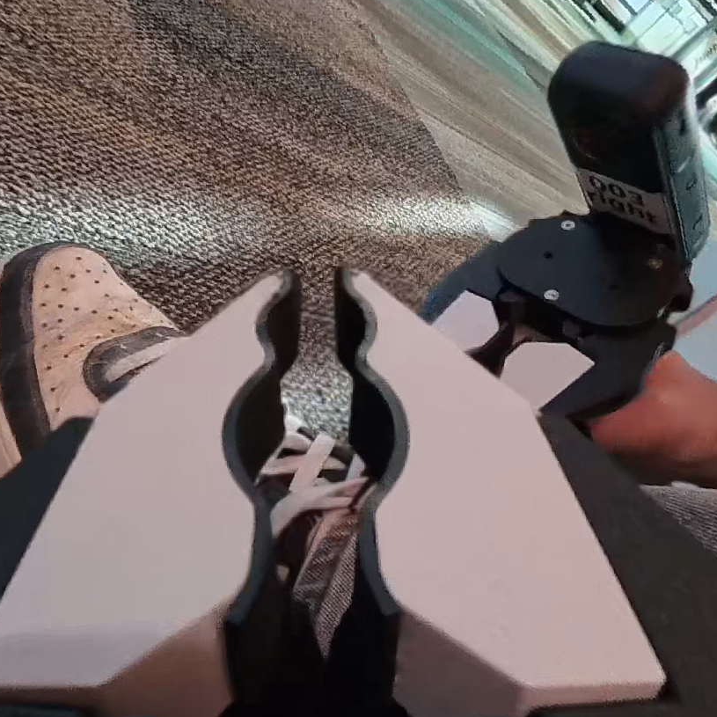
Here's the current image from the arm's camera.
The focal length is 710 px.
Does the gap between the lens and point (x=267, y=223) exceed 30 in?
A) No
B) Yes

A

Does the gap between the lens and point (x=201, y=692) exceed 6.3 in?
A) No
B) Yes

A

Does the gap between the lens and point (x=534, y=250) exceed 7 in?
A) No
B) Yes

B

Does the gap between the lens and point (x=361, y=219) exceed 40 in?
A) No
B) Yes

A

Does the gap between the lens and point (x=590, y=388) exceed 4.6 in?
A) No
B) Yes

B

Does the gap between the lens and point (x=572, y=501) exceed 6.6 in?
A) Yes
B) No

B

